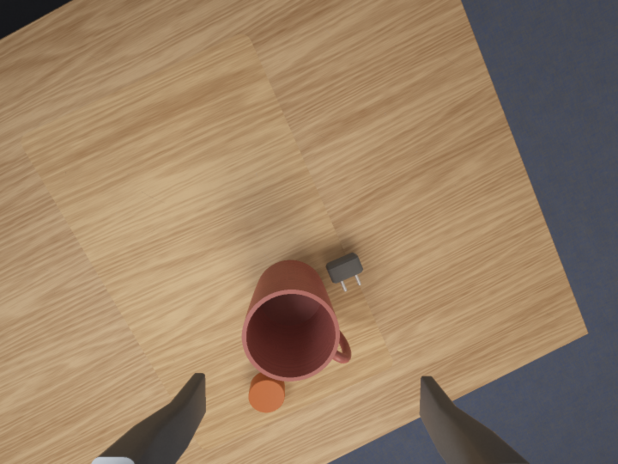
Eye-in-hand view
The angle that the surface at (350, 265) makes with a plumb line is 89 deg.
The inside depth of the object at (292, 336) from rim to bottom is 11.0cm.
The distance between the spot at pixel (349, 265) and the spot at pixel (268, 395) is 19.3cm.
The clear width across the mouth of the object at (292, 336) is 8.3cm.
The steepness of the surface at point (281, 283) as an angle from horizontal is 89 deg.
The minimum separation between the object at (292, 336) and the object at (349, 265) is 1.1cm.
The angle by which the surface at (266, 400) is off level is 0 deg.
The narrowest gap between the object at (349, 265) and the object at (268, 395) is 14.1cm.
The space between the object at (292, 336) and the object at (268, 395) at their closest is 6.5cm.
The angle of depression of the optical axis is 80 deg.
